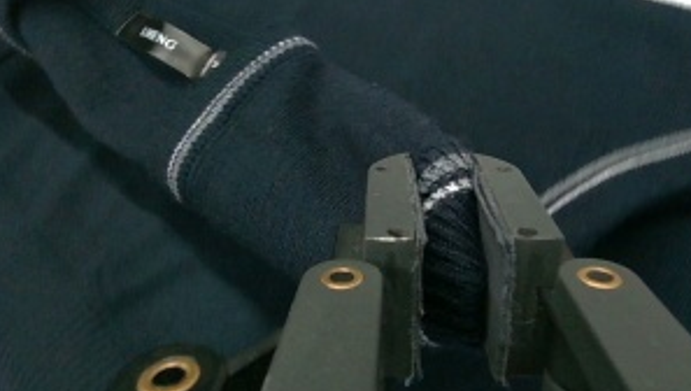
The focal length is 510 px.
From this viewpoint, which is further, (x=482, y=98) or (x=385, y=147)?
(x=482, y=98)

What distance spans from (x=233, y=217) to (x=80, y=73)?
115mm

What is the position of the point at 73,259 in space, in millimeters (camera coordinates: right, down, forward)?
(-116, 27, 231)

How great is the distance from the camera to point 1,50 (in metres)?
0.350

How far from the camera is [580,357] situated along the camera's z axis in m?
0.064

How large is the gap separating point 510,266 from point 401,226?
19 millimetres

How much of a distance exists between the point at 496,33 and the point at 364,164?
153 millimetres

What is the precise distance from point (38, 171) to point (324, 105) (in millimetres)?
183

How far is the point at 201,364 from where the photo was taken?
66mm

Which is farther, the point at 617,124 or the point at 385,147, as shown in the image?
the point at 617,124

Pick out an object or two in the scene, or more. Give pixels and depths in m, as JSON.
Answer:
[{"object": "neck label", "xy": [173, 45], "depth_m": 0.215}]

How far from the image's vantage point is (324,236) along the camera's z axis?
0.137 m

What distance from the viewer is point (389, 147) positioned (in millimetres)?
146

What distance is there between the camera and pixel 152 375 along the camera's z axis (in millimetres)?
64

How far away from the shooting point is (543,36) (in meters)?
0.248

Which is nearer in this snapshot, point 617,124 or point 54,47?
point 617,124

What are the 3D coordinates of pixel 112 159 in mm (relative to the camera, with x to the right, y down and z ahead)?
(-115, -18, 262)

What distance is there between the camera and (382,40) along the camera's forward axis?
276 millimetres
